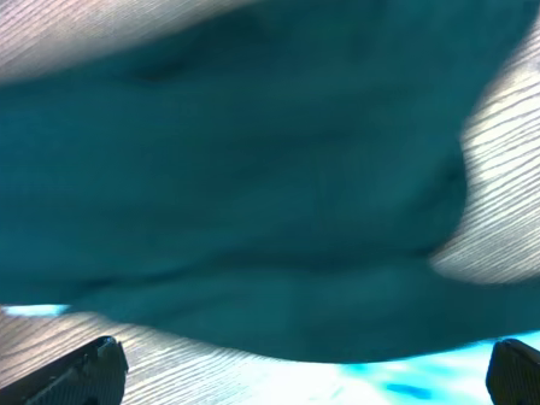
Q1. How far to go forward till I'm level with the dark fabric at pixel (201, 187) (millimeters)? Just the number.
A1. 275

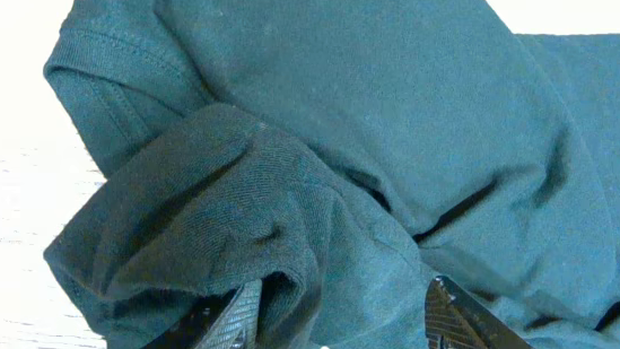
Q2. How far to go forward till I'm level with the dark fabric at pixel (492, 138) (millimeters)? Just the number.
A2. 181

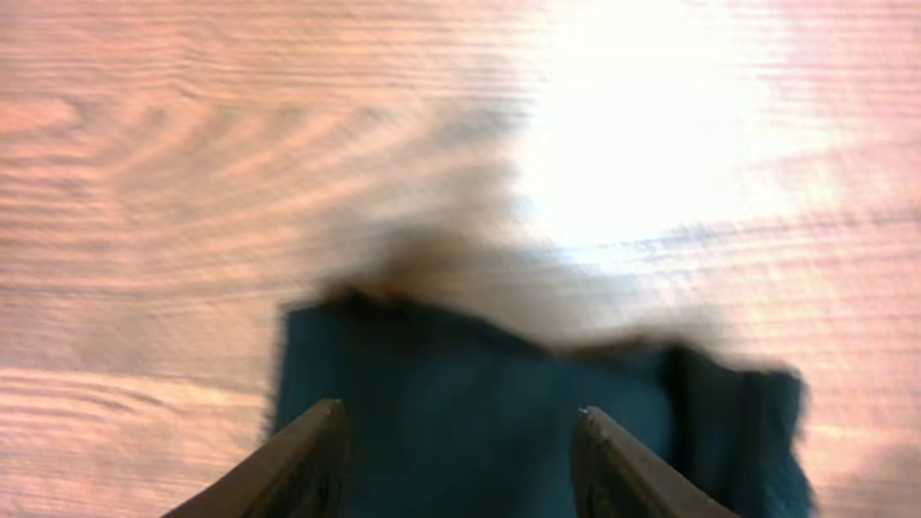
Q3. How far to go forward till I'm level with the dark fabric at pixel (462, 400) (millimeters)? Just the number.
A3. 80

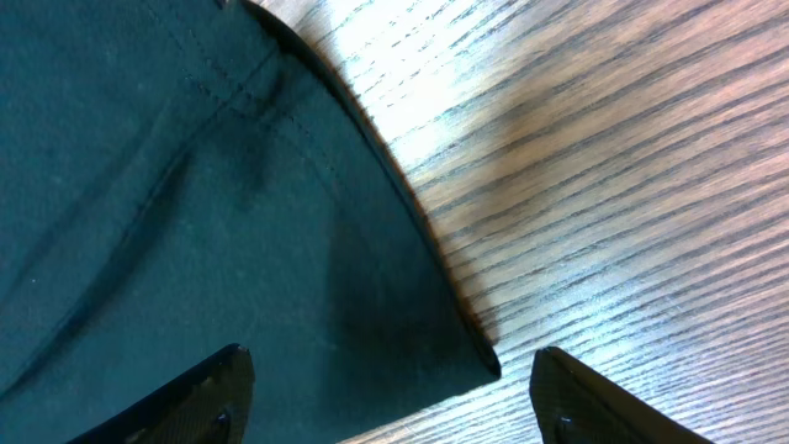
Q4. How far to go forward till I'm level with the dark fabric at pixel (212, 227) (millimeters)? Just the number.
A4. 60

